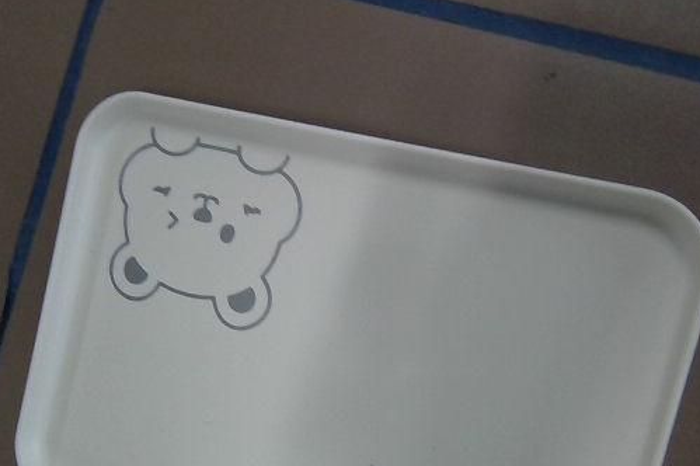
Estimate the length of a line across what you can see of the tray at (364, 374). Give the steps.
Real size ≈ 31.3 cm
Edge pixels: (41, 321), (663, 449)
Size in the image = √((663 − 41)² + (449 − 321)²) = 635 px
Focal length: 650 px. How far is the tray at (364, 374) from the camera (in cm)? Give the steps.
Distance = focal length × real size ÷ size in the image = 650 × 31.3 ÷ 635 = 32.0 cm
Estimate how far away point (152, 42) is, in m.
0.34
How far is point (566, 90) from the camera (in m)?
0.29
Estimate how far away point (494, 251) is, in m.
0.30
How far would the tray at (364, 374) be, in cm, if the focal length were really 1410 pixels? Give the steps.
Distance = focal length × real size ÷ size in the image = 1410 × 31.3 ÷ 635 = 69.5 cm
